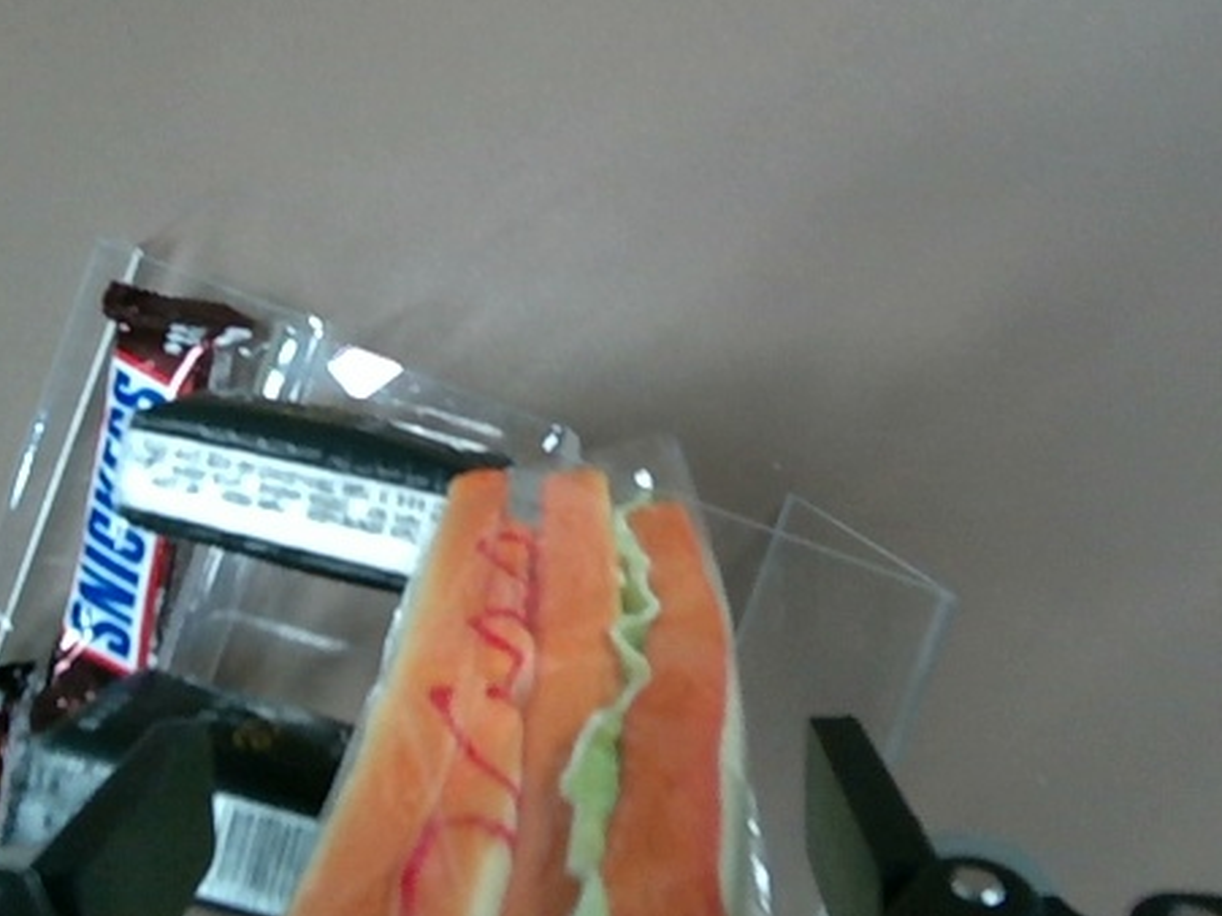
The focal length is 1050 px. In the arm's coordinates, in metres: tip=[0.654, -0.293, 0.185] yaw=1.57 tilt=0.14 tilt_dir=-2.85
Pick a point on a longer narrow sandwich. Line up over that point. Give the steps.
Longer narrow sandwich: at (527, 857)
Going straight down, the gripper lands at: (518, 731)
Error right in the image ≈ 0.005 m
Error up in the image ≈ -0.003 m
Image right, in the arm's axes = (cos(yaw), sin(yaw)) = (cos(1.57), sin(1.57)) = (0.001, 1.000)
Image up, in the arm's axes = (-sin(yaw), cos(yaw)) = (-1.000, 0.001)
Move = error right × image right + error up × image up = 0.005 × (0.001, 1.000) + (-0.003) × (-1.000, 0.001) = (0.003, 0.005) m
Target = tip + move = (0.654, -0.293) + (0.003, 0.005) = (0.657, -0.288) m
Distance to move = √(0.003² + 0.005²) = 0.006 m
Lined up before the move (within 0.02 m)? 0.006 < 0.02, so yes
